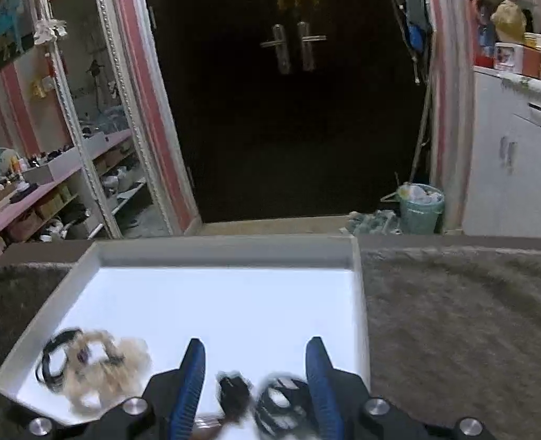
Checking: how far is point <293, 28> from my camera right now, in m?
1.4 metres
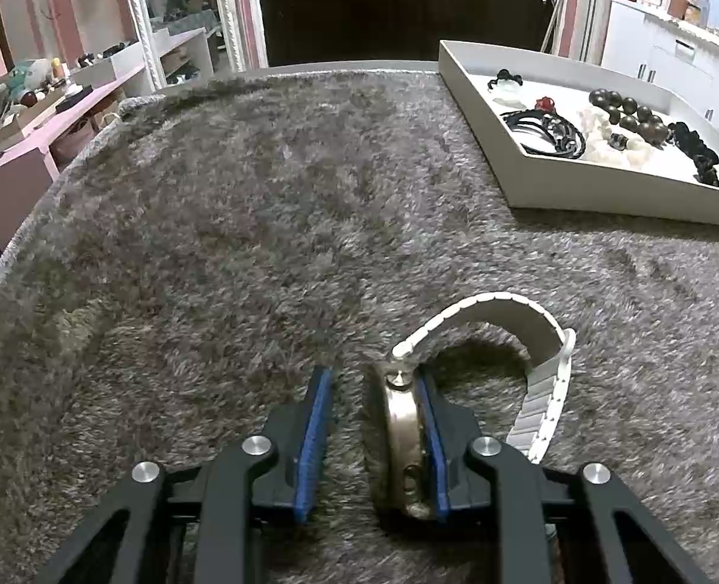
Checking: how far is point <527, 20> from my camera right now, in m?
1.3 metres
